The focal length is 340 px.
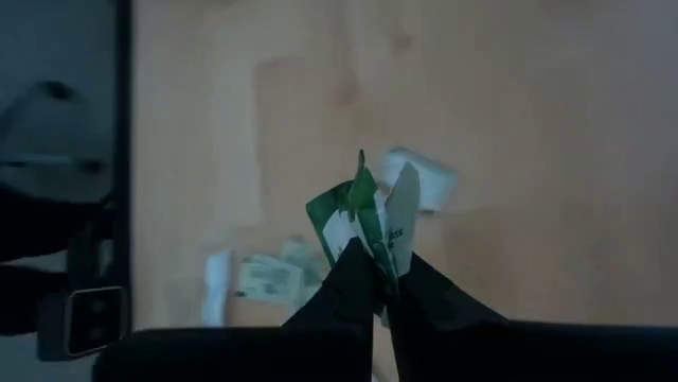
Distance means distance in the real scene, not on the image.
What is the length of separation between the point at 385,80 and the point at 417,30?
4.7cm

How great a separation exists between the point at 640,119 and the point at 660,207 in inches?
2.30

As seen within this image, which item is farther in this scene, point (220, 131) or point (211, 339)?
point (220, 131)

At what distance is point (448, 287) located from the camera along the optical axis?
0.07 meters

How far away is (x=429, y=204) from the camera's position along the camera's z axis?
0.24m

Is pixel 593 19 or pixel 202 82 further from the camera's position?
pixel 202 82

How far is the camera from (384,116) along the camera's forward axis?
0.26m

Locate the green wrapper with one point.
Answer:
(364, 216)

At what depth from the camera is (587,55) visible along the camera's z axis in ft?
0.78

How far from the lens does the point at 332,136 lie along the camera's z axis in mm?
268

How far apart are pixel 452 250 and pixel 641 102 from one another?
15.8 cm

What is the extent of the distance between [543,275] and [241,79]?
0.27m

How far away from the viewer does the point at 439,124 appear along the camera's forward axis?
25.2 centimetres

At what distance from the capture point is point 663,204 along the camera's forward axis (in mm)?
214

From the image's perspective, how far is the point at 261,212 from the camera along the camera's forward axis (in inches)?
10.62

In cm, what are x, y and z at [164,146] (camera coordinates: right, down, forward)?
(-15.4, -4.0, 29.8)

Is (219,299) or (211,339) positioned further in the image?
(219,299)

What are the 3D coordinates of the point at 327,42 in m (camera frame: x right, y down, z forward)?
(-0.012, -0.122, 0.281)
